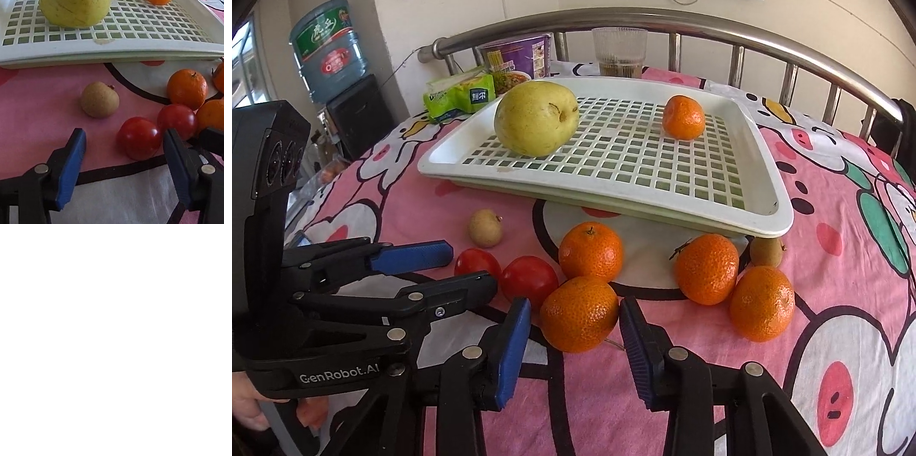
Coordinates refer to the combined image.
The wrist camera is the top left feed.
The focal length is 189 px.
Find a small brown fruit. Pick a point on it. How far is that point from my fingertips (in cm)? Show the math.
Where the fingertips would meet: at (123, 133), depth ≈ 13.1 cm
Small brown fruit: at (99, 100), depth ≈ 12.8 cm
Forward = object depth - fingertip depth = 12.8 - 13.1 = -0.3 cm
Right of the fingertips ≈ -1.7 cm
Down from the fingertips ≈ -2.4 cm
Straight-line distance = √(forward² + right² + down²) = √((-0.3)² + (-1.7)² + (-2.4)²) = 3.0 cm
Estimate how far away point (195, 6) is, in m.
0.28
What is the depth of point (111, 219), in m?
0.09
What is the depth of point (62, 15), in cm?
15.4
